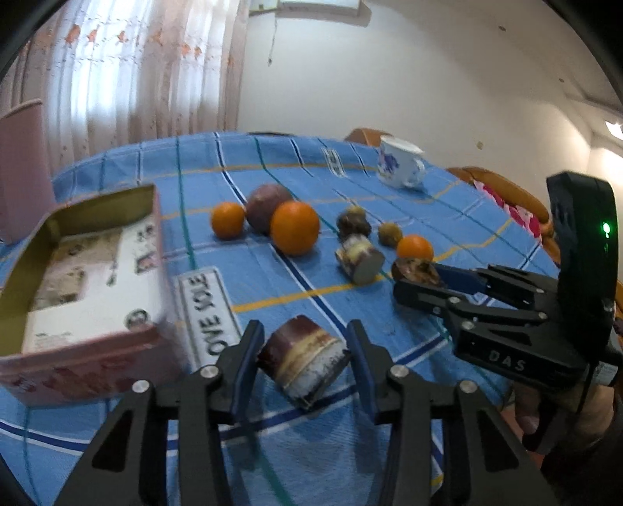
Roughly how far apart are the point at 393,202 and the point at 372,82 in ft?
7.901

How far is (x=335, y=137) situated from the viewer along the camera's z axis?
2279mm

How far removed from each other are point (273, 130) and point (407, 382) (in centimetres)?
269.1

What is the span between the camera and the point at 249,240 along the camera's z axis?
223 mm

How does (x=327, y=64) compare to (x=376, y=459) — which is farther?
(x=327, y=64)

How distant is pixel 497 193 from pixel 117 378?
2959 millimetres

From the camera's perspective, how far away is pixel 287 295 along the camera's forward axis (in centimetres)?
17.2

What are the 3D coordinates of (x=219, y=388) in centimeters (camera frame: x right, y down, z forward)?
(-3.0, 4.2, 7.1)

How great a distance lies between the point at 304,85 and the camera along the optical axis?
6.399ft

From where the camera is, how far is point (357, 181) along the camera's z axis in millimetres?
443

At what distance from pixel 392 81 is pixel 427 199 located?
236.4 cm

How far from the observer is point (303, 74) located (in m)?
1.882

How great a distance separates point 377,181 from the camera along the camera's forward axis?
18.78 inches

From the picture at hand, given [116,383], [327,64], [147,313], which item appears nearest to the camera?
[116,383]

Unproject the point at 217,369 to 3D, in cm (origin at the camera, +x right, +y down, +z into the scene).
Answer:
(-3.1, 3.7, 7.5)

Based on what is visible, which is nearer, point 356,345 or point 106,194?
point 356,345

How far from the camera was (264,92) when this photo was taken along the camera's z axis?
79.03 inches
